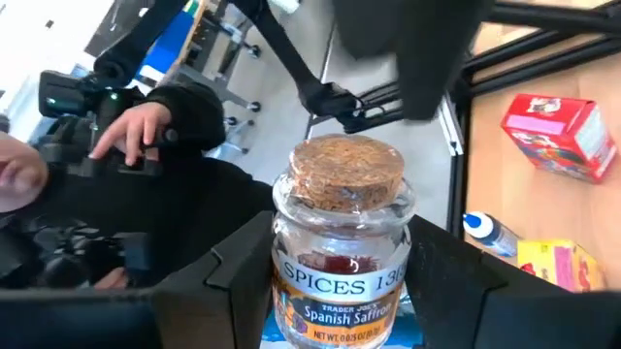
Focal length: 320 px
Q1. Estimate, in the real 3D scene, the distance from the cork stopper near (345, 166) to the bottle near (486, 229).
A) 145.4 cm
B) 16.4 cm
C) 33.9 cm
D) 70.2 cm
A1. C) 33.9 cm

